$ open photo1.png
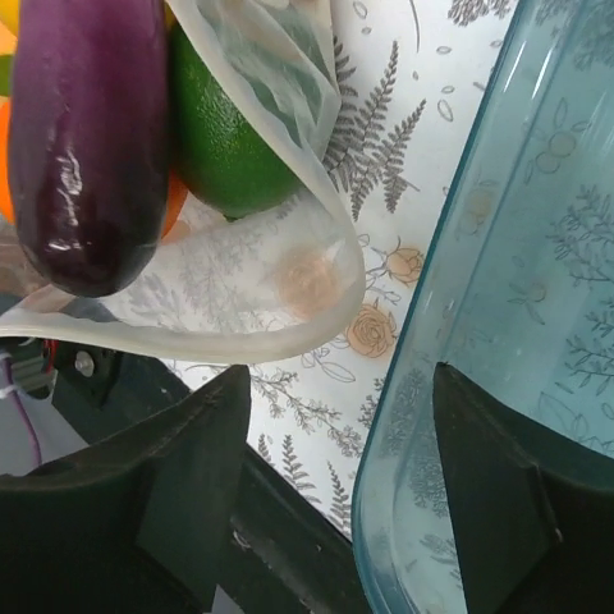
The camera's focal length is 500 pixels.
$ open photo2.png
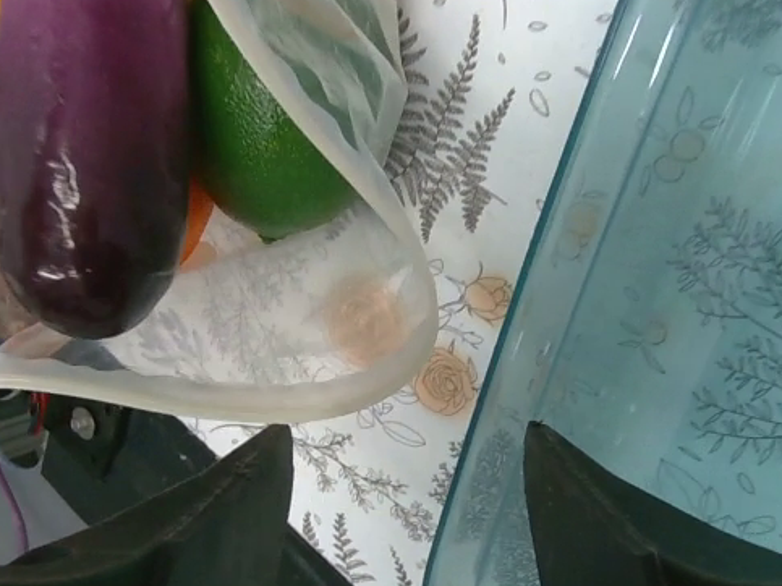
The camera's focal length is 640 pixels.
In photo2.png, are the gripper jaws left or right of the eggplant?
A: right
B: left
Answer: A
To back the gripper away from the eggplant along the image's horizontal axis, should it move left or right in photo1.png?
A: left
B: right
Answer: B
